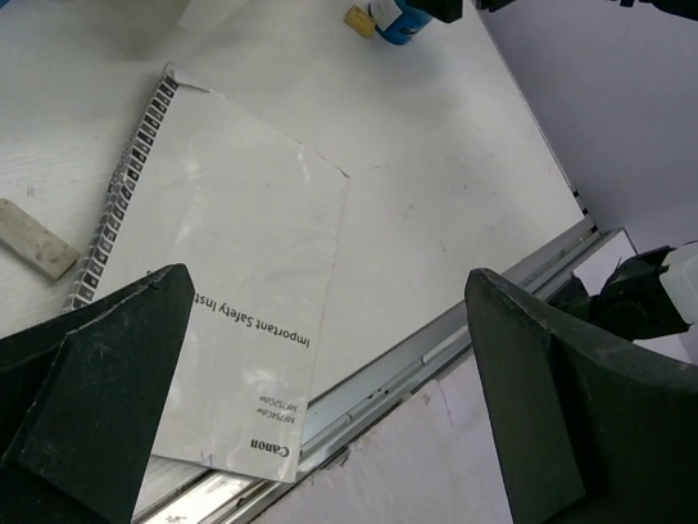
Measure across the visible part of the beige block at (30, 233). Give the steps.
Real size ≈ 2.2 cm
Edge pixels: (16, 255), (39, 222)
Size in pixels = sqrt((39 - 16)^2 + (255 - 222)^2) = 40 px
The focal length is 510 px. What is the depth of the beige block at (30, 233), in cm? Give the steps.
Distance from the camera = focal length * real size / size in pixels = 510 * 2.2 / 40 = 28.1 cm
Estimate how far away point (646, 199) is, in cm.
72.7
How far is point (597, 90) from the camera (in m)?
0.730
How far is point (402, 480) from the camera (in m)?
0.389
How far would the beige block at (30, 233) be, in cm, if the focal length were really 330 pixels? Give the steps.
Distance from the camera = focal length * real size / size in pixels = 330 * 2.2 / 40 = 18.2 cm
